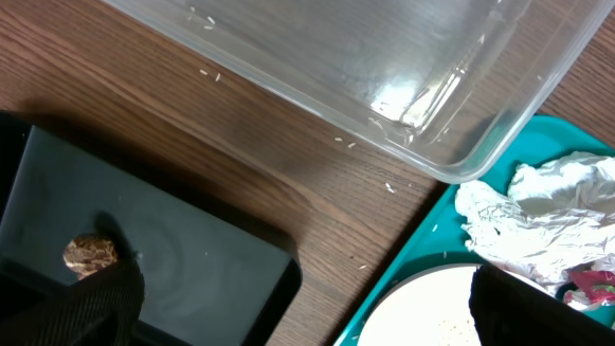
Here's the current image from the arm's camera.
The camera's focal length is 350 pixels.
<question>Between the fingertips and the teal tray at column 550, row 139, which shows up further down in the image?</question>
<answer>the fingertips</answer>
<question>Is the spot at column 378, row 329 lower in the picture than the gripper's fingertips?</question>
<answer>yes</answer>
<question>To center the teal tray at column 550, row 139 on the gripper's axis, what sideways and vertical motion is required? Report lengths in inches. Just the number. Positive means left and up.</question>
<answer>(-7.5, -1.3)</answer>
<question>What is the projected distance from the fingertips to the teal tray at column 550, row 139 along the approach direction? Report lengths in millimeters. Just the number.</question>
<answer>173</answer>
